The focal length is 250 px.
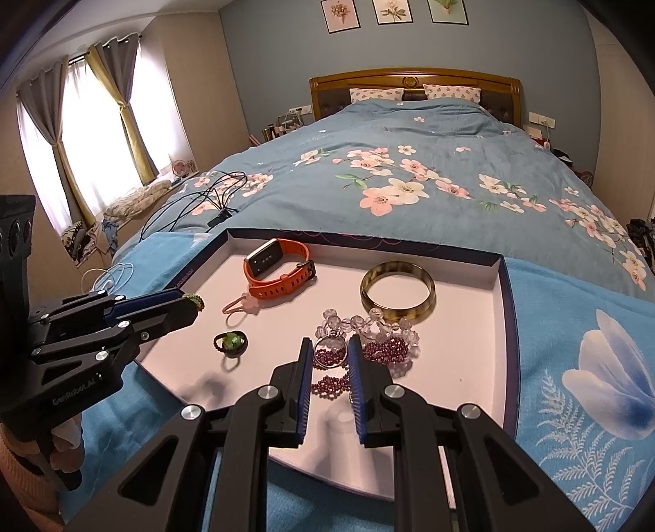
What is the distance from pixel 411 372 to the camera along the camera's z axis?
150 mm

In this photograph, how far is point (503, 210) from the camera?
1.341 ft

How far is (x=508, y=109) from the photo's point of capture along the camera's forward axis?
116.6 cm

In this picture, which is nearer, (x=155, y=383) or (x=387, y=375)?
(x=387, y=375)

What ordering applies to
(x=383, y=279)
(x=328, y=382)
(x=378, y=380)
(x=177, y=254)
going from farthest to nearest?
(x=177, y=254)
(x=383, y=279)
(x=328, y=382)
(x=378, y=380)

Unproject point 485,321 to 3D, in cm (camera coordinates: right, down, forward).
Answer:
(12.1, 2.9, 16.5)

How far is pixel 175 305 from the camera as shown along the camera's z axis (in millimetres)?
128

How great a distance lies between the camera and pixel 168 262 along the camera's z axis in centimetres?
31.2

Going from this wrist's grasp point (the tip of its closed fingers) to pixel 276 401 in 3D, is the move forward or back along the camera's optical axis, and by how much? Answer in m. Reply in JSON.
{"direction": "back", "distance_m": 0.054}

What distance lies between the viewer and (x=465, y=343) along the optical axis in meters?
0.156

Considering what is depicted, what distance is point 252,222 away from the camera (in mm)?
479

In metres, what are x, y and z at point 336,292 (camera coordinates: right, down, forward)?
(0.007, 0.008, 0.215)

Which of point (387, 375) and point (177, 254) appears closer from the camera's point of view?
point (387, 375)

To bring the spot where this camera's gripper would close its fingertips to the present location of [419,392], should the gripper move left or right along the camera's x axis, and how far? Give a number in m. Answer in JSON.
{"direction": "right", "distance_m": 0.056}

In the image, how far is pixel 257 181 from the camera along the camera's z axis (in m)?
0.829

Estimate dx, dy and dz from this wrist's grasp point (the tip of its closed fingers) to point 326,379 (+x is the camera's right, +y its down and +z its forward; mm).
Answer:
(-3, 26, 26)

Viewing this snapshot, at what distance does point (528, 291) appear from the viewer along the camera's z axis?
167 mm

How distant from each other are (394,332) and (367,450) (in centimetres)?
7.9

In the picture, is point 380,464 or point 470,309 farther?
point 470,309

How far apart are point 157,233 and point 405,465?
53.4 centimetres

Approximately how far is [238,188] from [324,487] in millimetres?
882

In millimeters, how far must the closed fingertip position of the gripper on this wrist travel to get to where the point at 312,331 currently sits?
61

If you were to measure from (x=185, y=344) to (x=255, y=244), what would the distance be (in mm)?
135

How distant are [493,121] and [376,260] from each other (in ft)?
5.585

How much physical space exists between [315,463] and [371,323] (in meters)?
0.100

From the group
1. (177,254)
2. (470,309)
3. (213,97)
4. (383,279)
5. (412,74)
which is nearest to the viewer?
(470,309)

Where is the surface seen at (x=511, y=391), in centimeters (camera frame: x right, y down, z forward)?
(10.2, 6.0, 10.4)
